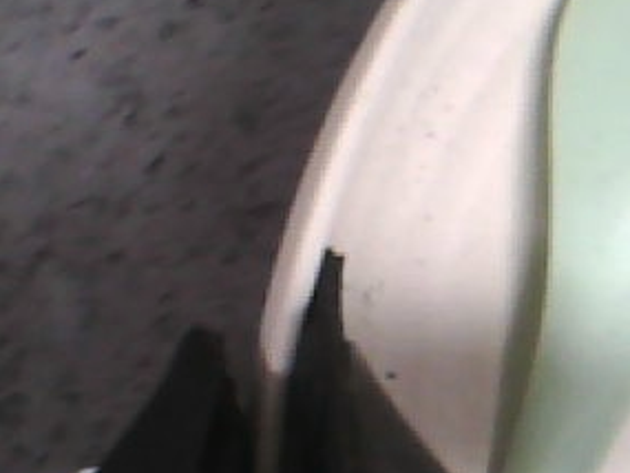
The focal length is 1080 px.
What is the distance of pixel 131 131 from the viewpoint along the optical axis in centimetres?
17.1

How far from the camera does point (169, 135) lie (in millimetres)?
173

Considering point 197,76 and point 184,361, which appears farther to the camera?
point 197,76

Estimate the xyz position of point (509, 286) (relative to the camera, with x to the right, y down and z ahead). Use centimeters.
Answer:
(2.9, 0.7, 16.2)

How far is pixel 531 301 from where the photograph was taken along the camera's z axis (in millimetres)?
165

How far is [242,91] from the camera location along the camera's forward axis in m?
0.177

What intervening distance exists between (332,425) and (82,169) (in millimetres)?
87

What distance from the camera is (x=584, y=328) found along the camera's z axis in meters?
0.170

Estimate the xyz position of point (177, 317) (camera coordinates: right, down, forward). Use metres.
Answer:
(-0.022, 0.013, 0.175)

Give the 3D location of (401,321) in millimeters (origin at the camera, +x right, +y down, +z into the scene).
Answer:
(12, 12, 151)

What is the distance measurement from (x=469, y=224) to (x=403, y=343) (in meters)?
0.020

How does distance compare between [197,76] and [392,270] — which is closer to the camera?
[392,270]

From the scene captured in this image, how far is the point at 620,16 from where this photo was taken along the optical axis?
6.44 inches

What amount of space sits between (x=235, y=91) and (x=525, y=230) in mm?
52

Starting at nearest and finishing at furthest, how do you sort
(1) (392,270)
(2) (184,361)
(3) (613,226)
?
(2) (184,361) → (1) (392,270) → (3) (613,226)

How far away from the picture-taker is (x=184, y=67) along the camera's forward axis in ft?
0.569

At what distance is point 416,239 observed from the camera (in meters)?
0.150

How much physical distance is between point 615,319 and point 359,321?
4.8cm

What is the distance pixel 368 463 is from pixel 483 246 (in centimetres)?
7.3

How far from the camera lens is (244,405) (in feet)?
0.402

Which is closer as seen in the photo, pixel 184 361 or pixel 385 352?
pixel 184 361

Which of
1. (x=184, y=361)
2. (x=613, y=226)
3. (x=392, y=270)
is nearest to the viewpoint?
(x=184, y=361)

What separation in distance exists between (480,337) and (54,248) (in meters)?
0.067
